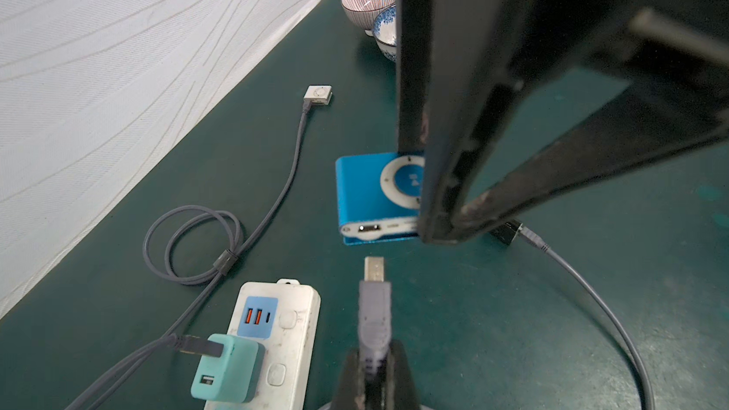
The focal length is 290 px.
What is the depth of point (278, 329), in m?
0.262
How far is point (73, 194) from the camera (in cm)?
40.6
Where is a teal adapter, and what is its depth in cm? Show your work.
Pixel: (224, 381)
Endpoints: (199, 362), (258, 377)
Apparent span = sqrt((258 - 199)**2 + (377 - 362)**2) = 61 px
True span ~ 4.6 cm
Distance = focal length * true span / apparent span = 290 * 4.6 / 61 = 21.9 cm
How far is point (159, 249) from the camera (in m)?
0.377
